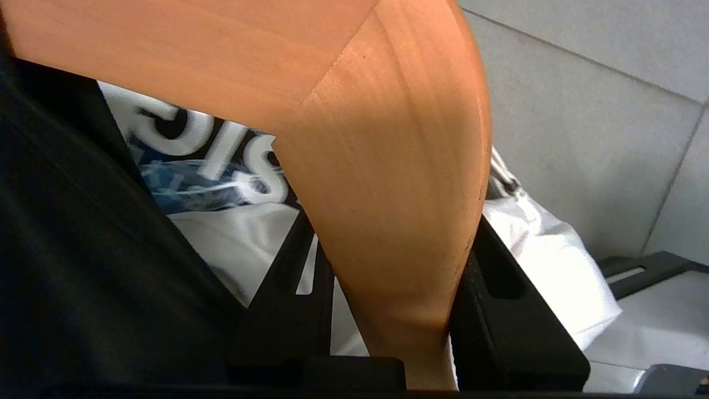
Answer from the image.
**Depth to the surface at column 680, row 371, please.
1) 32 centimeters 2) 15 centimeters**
1

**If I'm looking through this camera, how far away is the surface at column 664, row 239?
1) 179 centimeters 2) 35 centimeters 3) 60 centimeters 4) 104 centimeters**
3

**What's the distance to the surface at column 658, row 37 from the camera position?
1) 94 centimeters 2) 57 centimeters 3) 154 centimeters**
2

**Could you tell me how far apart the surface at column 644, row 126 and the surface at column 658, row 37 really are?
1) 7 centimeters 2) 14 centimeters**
2

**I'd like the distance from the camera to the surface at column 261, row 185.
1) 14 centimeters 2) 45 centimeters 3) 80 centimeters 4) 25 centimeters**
4

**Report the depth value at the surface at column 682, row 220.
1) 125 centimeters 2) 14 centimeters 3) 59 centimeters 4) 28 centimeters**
3

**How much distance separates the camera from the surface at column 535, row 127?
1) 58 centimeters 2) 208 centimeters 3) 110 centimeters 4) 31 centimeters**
1

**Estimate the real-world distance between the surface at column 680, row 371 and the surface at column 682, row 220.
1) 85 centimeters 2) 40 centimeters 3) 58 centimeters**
2

